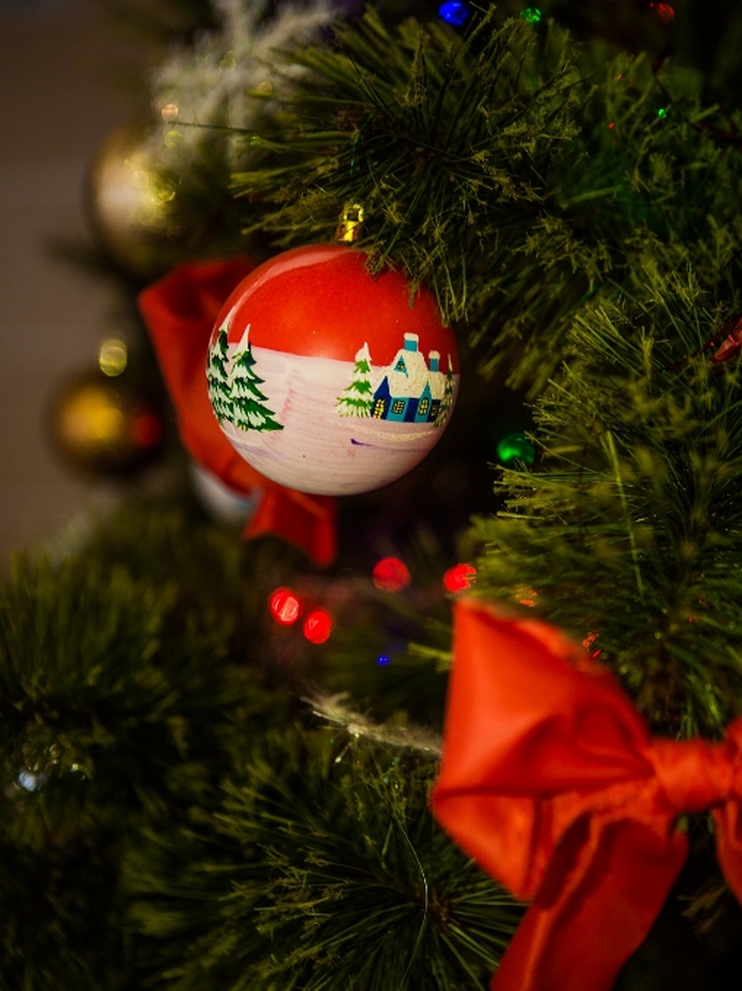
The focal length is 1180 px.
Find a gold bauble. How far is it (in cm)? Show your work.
Location: (133, 204)
Endpoints: (115, 128), (150, 277)
Apparent size = √((150 − 115)² + (277 − 128)²) = 153 px
True size ≈ 6.7 cm
Distance from the camera = focal length × true size / apparent size = 1180 × 6.7 / 153 = 51.7 cm
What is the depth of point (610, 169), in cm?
35.9
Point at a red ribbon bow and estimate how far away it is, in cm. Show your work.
Location: (197, 421)
Endpoints: (165, 276), (319, 564)
Apparent size = √((319 − 165)² + (564 − 276)²) = 327 px
True size ≈ 11.9 cm
Distance from the camera = focal length × true size / apparent size = 1180 × 11.9 / 327 = 42.9 cm
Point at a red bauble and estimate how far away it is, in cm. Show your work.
Location: (330, 370)
Endpoints: (228, 300), (435, 440)
Apparent size = √((435 − 228)² + (440 − 300)²) = 250 px
True size ≈ 7.3 cm
Distance from the camera = focal length × true size / apparent size = 1180 × 7.3 / 250 = 34.5 cm
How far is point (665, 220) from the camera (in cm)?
36.1
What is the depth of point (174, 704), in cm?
41.2
